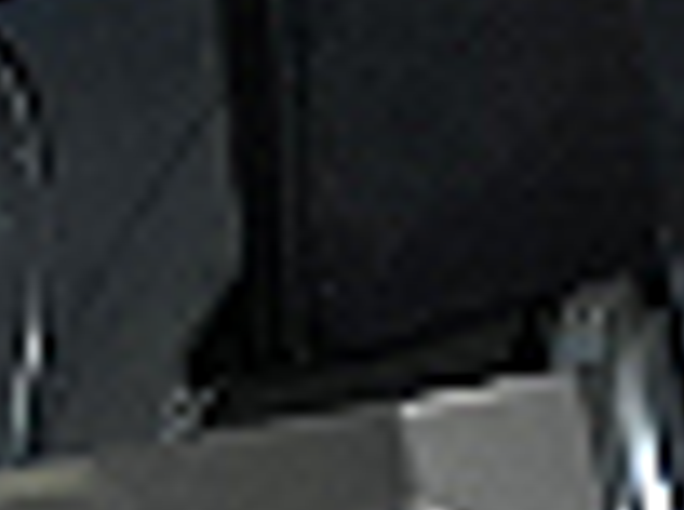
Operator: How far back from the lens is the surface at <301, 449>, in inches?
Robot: It's 9.0 in away.
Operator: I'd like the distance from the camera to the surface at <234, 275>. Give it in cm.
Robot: It's 51.0 cm away.
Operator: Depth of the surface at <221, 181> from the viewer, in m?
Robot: 0.523 m from the camera.
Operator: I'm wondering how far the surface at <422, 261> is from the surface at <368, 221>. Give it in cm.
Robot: 3.4 cm or so.
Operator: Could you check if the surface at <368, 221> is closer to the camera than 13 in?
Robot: no
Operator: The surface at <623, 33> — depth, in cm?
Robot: Its depth is about 46.4 cm.
